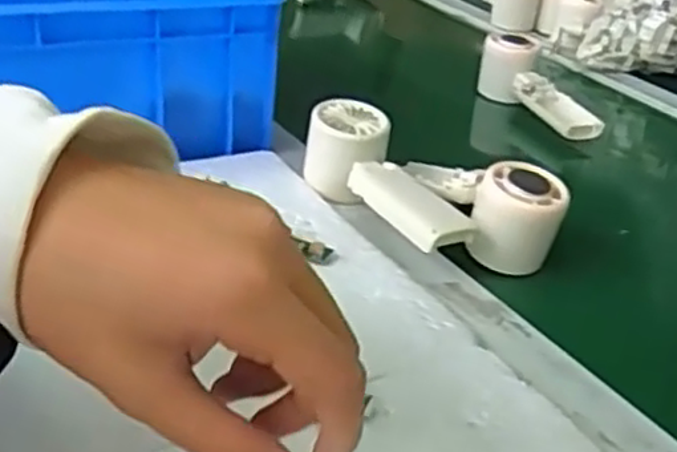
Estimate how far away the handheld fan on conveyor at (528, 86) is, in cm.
77.9
